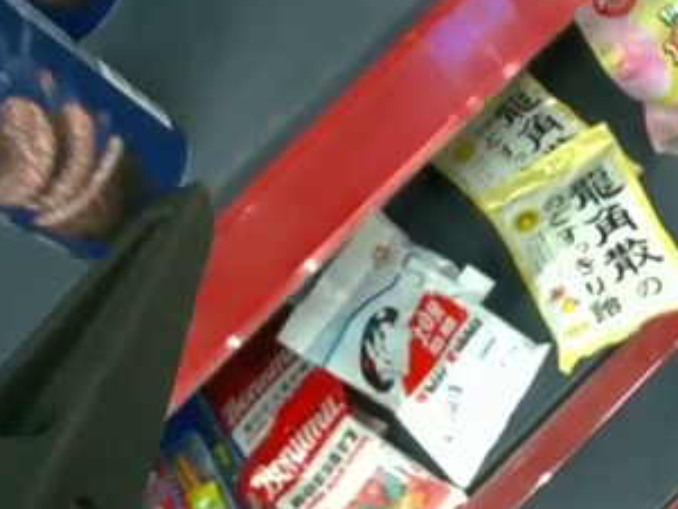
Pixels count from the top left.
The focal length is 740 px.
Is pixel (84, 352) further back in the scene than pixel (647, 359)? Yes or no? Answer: No.
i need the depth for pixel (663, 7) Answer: Along the camera's viewing axis, pixel (663, 7) is 512 millimeters out.
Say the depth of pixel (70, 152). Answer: In camera coordinates, pixel (70, 152) has a depth of 248 millimeters.
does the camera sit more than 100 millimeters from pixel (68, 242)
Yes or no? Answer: Yes.
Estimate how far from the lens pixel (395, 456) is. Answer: Pixel (395, 456) appears at a camera distance of 626 millimeters.
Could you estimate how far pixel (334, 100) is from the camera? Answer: Seen from the camera, pixel (334, 100) lies at a depth of 262 millimeters.
